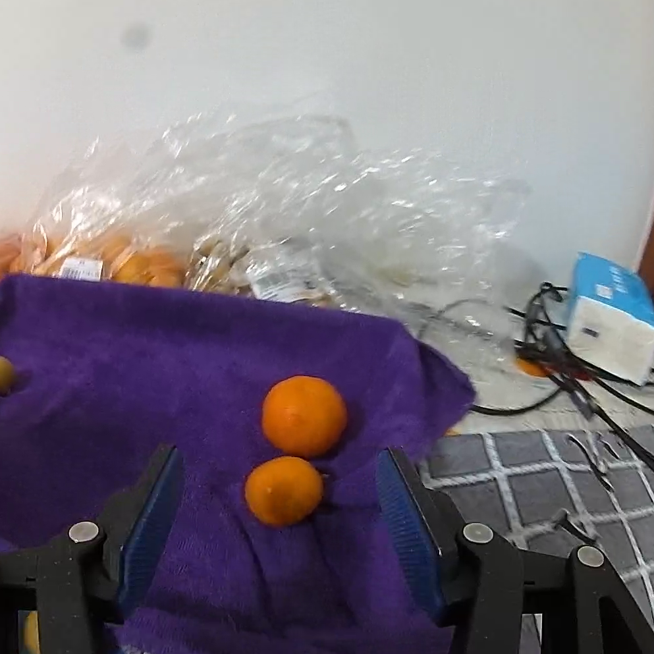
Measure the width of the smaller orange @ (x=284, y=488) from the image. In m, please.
roughly 0.034 m
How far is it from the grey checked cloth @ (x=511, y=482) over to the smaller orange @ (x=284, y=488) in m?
About 0.126 m.
